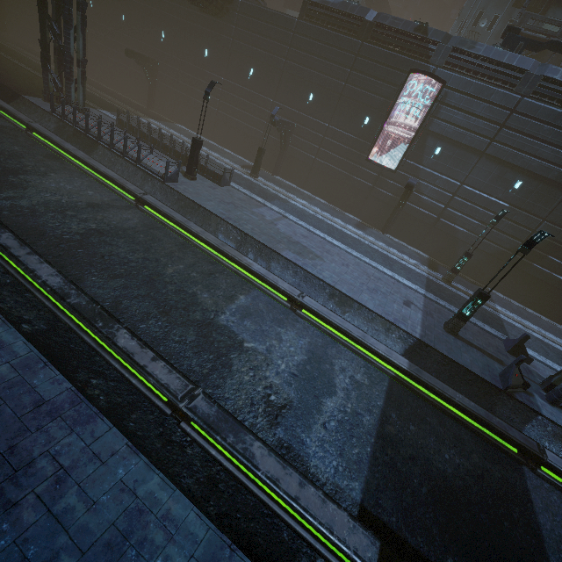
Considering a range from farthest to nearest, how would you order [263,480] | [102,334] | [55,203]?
1. [55,203]
2. [102,334]
3. [263,480]

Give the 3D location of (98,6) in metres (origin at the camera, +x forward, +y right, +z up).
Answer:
(32.06, -20.79, 31.31)

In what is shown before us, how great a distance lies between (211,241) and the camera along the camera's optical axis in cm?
1335

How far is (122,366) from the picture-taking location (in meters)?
7.32

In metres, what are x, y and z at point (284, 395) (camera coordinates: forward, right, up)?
(8.66, 0.12, -3.53)

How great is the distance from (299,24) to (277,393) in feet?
94.2

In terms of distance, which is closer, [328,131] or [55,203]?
[55,203]

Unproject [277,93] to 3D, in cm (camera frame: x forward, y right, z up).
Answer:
(2597, -28, 1733)

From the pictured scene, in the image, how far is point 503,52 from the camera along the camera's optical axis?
1894 centimetres

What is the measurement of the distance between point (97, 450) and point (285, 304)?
8382 millimetres

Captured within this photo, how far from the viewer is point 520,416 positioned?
436 inches

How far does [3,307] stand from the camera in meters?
7.08

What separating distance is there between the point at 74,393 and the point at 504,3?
44342mm

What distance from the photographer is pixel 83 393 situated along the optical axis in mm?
5926

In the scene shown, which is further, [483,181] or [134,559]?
[483,181]

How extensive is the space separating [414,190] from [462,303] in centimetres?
1032

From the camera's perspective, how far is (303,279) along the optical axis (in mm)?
13688

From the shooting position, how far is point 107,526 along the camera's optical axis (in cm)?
426

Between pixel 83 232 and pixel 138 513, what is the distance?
427 inches

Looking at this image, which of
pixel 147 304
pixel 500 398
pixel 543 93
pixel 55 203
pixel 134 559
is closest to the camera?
pixel 134 559

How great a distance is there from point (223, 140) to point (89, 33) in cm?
2257

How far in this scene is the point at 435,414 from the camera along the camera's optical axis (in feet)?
34.0

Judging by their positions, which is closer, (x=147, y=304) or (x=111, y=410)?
(x=111, y=410)
